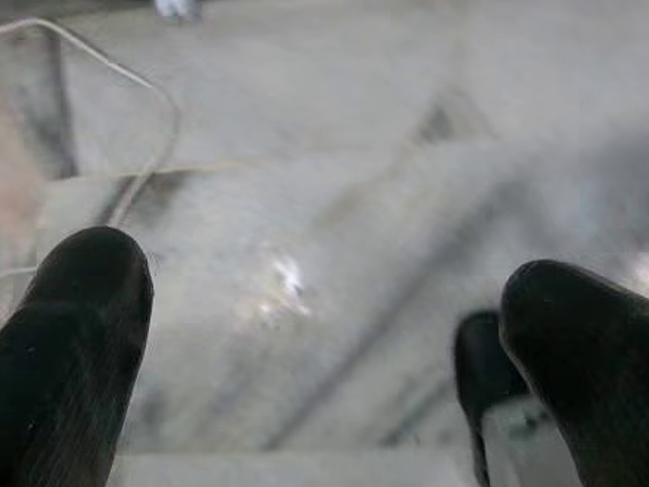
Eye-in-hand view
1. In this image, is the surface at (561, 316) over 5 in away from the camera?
no
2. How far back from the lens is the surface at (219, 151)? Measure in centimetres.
66.8 cm
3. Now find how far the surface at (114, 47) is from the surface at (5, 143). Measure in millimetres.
176 mm
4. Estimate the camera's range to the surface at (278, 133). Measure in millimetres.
661 mm
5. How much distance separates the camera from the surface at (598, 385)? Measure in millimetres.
79 mm
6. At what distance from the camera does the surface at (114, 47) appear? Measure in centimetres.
67.3 cm
